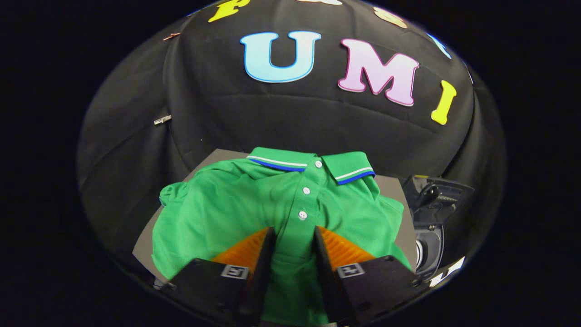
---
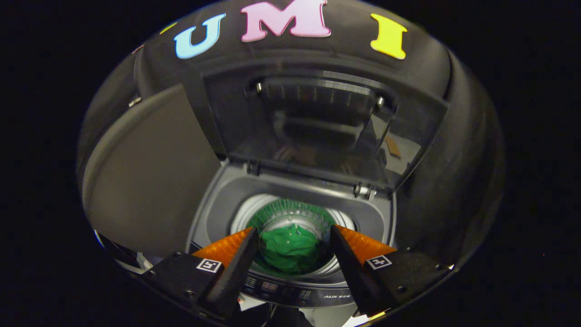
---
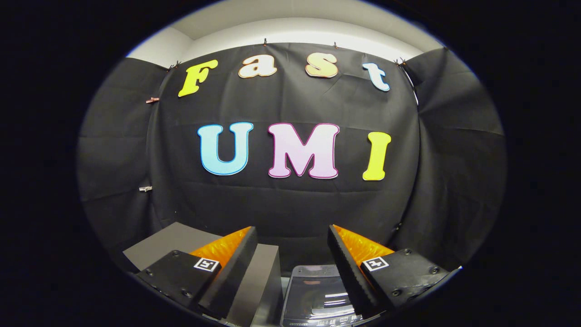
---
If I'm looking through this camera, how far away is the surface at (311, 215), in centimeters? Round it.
Approx. 77 centimeters
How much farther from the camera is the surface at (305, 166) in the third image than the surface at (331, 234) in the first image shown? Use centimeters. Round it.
63 centimeters
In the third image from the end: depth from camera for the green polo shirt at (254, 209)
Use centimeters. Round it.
Approx. 15 centimeters
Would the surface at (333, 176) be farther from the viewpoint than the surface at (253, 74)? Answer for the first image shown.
No
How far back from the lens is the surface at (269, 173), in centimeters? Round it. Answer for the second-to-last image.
Approx. 30 centimeters
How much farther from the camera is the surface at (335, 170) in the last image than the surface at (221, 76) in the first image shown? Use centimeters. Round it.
25 centimeters
